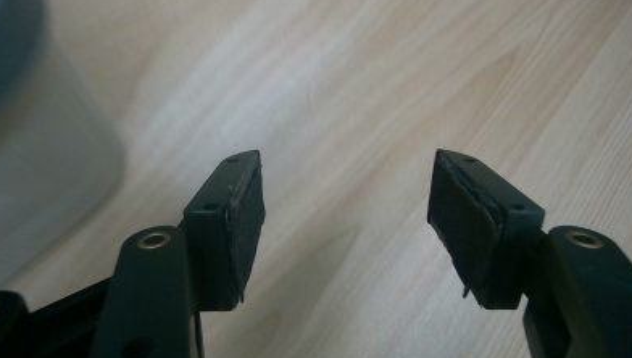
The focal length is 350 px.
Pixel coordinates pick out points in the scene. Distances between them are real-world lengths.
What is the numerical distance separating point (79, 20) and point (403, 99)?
15.1cm

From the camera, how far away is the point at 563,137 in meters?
0.17

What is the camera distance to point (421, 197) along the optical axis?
15.1cm

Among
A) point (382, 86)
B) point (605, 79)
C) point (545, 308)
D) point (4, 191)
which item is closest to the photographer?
point (545, 308)

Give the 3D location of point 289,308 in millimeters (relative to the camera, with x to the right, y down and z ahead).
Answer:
(-10, 48, 129)

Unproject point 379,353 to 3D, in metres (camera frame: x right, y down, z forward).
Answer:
(0.023, 0.064, 0.127)

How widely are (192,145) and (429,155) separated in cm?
10.3

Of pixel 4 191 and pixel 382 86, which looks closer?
pixel 4 191

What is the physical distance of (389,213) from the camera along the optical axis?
5.75 inches

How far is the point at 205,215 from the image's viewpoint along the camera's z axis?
0.07 m

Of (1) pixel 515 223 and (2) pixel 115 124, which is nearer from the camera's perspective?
(1) pixel 515 223

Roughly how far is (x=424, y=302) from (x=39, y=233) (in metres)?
0.14

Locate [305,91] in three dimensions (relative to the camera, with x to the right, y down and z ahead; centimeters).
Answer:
(-0.5, -4.0, 16.1)

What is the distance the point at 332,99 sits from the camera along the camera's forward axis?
0.16 m

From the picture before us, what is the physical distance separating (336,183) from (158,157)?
0.07 m

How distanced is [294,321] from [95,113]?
0.373 feet

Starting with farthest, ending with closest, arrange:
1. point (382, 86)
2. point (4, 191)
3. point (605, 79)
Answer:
point (605, 79), point (382, 86), point (4, 191)

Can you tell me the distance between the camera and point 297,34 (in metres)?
0.17

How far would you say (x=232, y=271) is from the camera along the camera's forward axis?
0.08 metres

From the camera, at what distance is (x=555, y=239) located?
69 mm

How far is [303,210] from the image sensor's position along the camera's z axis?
0.465 ft

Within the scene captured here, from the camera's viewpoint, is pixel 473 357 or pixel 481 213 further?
pixel 473 357

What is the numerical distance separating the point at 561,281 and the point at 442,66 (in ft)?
0.46
